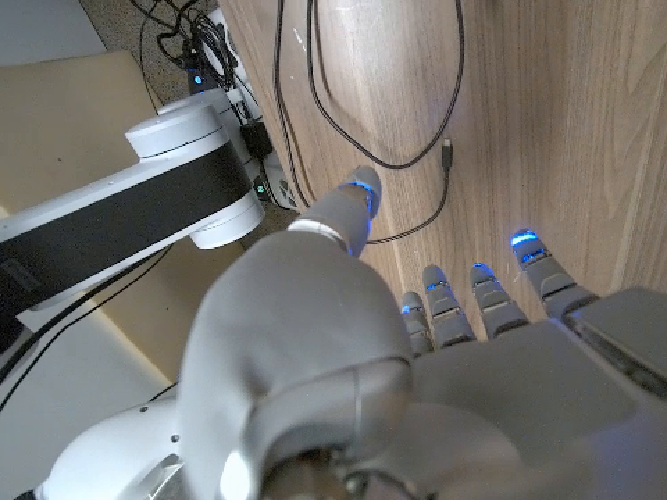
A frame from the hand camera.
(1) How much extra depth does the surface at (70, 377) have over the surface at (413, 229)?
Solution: Around 62.5 centimeters deeper.
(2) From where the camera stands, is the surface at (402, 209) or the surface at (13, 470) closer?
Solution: The surface at (402, 209) is the nearer one.
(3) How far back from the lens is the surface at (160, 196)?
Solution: The depth is 57.1 centimeters.
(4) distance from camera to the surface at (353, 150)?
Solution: The camera is 34.9 centimeters from the surface at (353, 150).
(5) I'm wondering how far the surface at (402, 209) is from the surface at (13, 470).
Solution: Just about 118.5 centimeters.
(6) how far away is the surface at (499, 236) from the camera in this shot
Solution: Close to 36.1 centimeters.
